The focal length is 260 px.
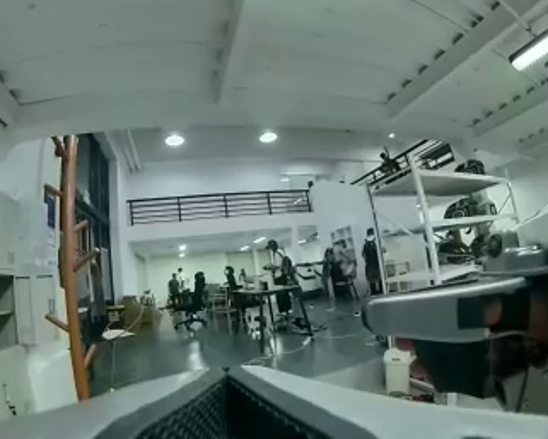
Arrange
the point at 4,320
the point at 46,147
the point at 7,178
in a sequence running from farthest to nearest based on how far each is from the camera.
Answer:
the point at 46,147, the point at 7,178, the point at 4,320

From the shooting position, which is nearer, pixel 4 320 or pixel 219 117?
pixel 4 320

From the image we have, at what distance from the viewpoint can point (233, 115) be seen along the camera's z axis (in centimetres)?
225.2

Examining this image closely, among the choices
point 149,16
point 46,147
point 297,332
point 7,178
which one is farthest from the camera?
point 297,332

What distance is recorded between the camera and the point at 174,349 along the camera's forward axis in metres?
3.20

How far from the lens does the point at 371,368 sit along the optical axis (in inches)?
85.48

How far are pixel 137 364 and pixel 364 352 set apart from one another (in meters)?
2.63

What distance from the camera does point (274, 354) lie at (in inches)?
110.00

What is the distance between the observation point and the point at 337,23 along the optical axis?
5.698 feet

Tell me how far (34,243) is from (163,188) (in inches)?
163.84

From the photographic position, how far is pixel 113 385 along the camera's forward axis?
1.89 metres

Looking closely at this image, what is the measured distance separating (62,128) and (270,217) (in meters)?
4.64

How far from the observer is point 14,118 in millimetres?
1456

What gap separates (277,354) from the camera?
2.79 meters

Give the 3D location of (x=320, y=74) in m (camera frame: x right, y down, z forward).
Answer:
(0.464, -1.348, 2.306)

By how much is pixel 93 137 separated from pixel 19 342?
5.59 m

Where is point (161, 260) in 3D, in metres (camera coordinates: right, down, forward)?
(-2.550, 0.926, 5.425)

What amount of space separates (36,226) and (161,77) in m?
1.57

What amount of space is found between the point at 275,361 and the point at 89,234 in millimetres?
4238

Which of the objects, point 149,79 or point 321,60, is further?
point 321,60

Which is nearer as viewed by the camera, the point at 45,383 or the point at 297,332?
the point at 45,383

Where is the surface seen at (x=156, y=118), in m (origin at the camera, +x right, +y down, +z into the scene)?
(-0.980, -0.895, 2.005)

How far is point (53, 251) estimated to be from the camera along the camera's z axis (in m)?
2.23
